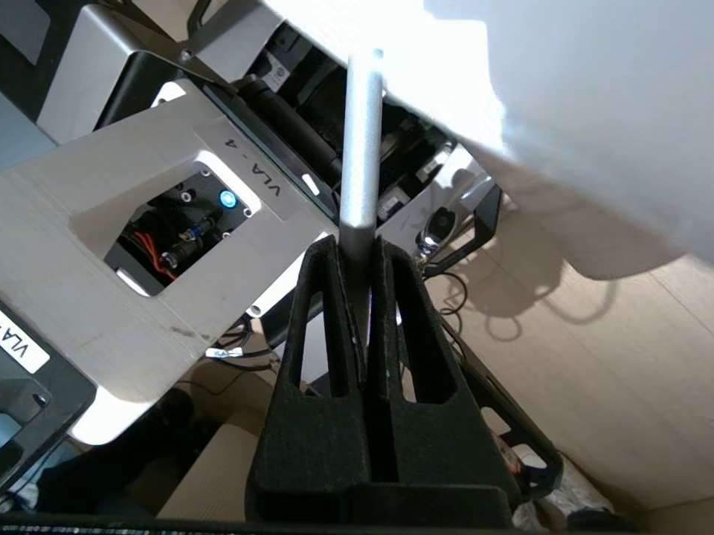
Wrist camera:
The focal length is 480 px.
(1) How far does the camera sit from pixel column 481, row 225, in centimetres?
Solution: 80.1 cm
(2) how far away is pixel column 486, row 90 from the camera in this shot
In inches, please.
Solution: 7.2 in
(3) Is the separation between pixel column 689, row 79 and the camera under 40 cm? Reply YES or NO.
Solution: YES
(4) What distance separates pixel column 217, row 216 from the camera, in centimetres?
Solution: 45.6 cm
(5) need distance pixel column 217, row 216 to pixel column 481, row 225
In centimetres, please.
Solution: 48.2 cm
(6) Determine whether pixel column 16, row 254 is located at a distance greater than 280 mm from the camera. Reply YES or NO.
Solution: NO
